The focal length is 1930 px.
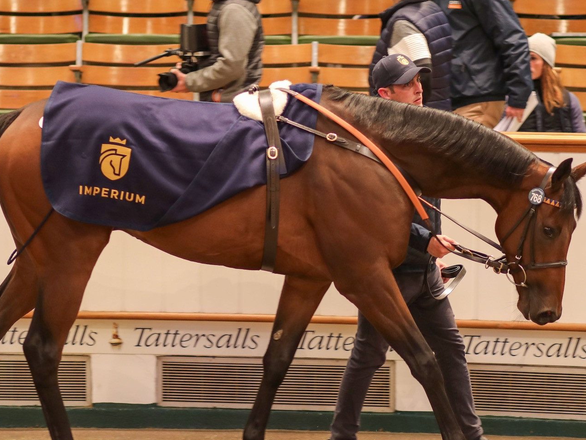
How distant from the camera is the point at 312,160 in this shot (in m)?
7.53

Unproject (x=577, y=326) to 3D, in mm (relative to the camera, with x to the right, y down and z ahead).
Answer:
(1355, 506, 9214)

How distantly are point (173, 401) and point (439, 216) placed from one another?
80.9 inches

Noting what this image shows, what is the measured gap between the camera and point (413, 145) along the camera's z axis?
25.0 feet

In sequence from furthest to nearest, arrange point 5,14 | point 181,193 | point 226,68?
point 5,14
point 226,68
point 181,193

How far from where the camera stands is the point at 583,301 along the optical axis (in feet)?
30.2

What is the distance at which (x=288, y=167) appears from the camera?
7.47m

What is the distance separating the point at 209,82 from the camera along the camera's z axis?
9.12 metres

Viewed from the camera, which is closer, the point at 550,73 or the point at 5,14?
the point at 550,73

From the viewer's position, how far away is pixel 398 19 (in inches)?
342

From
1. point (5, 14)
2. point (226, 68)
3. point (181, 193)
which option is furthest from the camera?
point (5, 14)

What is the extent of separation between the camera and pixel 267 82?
47.1 feet

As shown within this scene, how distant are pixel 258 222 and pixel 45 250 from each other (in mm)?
865

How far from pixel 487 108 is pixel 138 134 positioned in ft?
9.79

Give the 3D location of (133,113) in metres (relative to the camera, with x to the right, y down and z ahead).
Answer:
(-0.62, -0.41, 7.49)

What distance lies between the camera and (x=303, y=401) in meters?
9.70

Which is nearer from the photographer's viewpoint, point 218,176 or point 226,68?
point 218,176

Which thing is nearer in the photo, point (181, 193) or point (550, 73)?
point (181, 193)

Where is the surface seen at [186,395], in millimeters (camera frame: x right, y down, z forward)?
(-536, 878, 9687)

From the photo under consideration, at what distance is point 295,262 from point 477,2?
8.12ft

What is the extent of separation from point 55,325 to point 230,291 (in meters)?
1.99

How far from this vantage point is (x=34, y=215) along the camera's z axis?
7639mm

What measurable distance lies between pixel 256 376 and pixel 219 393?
0.22 m
